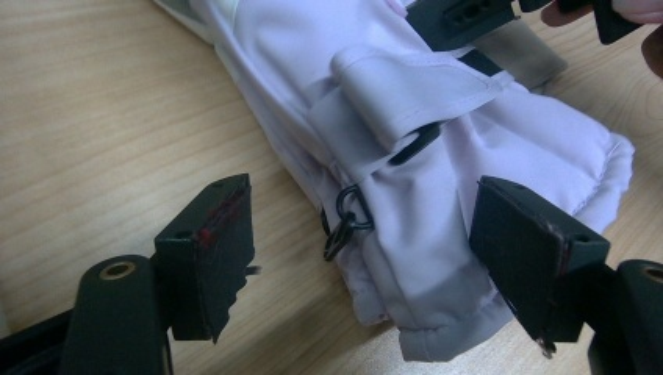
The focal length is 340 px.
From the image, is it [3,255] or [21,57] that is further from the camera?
[21,57]

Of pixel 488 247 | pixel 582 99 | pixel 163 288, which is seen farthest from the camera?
pixel 582 99

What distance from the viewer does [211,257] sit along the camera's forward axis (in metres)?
0.07

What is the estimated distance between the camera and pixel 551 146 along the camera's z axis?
5.63 inches

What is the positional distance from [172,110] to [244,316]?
3.75 inches

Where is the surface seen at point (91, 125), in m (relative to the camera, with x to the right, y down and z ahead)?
(-0.099, -0.026, 0.139)

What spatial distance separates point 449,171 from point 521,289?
0.131 ft

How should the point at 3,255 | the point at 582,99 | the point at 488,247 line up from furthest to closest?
1. the point at 582,99
2. the point at 3,255
3. the point at 488,247

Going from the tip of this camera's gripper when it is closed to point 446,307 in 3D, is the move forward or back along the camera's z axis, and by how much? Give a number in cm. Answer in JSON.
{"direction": "back", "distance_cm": 2.3}

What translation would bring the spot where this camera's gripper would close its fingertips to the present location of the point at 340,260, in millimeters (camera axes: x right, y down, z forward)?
(-6, 19, 12)

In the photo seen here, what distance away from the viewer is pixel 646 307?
0.177 ft

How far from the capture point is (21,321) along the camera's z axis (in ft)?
0.34

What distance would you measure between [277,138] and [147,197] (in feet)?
0.18

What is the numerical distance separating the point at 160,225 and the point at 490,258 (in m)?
0.11

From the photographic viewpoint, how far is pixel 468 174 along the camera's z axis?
11.4 centimetres

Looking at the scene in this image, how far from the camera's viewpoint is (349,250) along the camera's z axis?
0.11 m

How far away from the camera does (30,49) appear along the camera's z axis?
0.493 ft

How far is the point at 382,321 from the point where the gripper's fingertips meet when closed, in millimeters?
46

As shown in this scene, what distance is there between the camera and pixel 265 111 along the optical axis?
14.9 centimetres

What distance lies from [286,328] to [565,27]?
289 millimetres

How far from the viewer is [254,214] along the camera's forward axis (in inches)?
5.37

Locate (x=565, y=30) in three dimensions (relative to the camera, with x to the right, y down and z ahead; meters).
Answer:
(0.174, -0.117, 0.251)

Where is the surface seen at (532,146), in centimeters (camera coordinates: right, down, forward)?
(8.3, -1.7, 14.0)

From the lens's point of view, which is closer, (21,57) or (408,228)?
(408,228)

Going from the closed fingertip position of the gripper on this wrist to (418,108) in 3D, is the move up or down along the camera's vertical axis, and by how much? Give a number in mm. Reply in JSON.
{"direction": "up", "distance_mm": 29}

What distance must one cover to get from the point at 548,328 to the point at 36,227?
156 mm

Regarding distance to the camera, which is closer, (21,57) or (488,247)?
(488,247)
